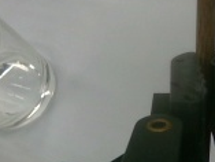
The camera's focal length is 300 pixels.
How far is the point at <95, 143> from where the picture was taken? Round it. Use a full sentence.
The point at <95, 143> sits 23 cm from the camera.
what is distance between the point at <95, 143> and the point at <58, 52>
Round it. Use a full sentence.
The point at <58, 52> lies at a distance from the point at <95, 143> of about 8 cm.
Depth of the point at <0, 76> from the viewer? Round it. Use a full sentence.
The point at <0, 76> lies at roughly 18 cm from the camera.
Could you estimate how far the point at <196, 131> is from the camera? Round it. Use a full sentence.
The depth of the point at <196, 131> is 7 cm.
